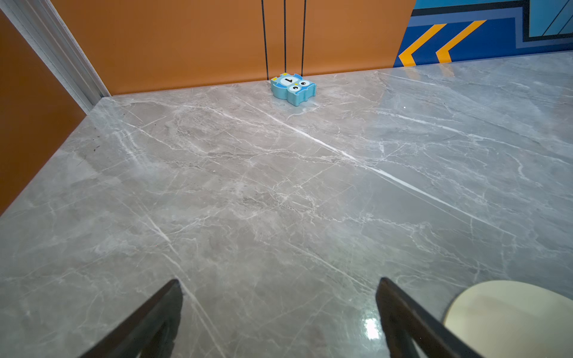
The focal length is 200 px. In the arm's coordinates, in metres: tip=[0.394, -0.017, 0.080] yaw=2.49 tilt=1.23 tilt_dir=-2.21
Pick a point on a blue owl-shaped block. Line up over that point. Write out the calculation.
Blue owl-shaped block: pixel (291, 88)
Where the gripper would land: (283, 318)
Gap right in the picture ≈ 0.016 m
Gap up in the picture ≈ 0.286 m
Picture right, in the arm's axes = (cos(yaw), sin(yaw)) = (cos(2.49), sin(2.49)) = (-0.795, 0.606)
Picture up, in the arm's axes = (-sin(yaw), cos(yaw)) = (-0.606, -0.795)
Move = gap right × picture right + gap up × picture up = 0.016 × (-0.795, 0.606) + 0.286 × (-0.606, -0.795) = (-0.186, -0.218) m
Target = tip + move = (0.394, -0.017) + (-0.186, -0.218) = (0.208, -0.235) m
Length of the move = √((-0.186)² + (-0.218)²) = 0.287 m
Lined up before the move (within 0.02 m)? 0.287 ≥ 0.02, so no
